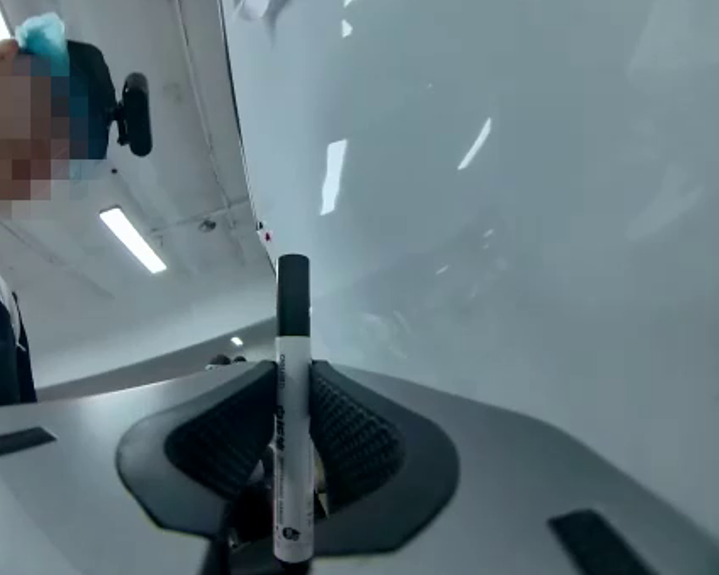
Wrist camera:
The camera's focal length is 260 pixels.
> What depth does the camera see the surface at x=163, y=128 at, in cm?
133.9cm.
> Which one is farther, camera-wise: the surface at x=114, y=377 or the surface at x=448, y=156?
The surface at x=114, y=377.
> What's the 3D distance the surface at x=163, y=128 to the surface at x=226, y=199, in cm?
102.7cm.
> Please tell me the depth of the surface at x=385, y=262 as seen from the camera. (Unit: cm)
19.7cm.
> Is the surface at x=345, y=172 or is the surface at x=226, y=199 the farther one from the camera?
The surface at x=226, y=199.
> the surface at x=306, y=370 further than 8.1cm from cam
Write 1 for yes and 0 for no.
1
